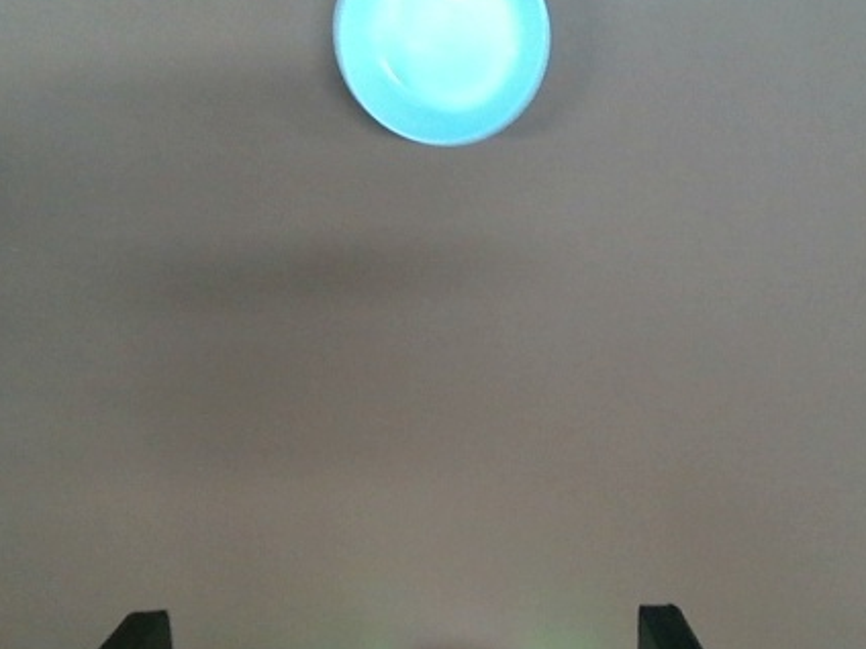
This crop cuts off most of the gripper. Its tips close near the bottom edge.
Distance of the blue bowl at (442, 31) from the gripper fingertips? My estimate: 0.396 meters.
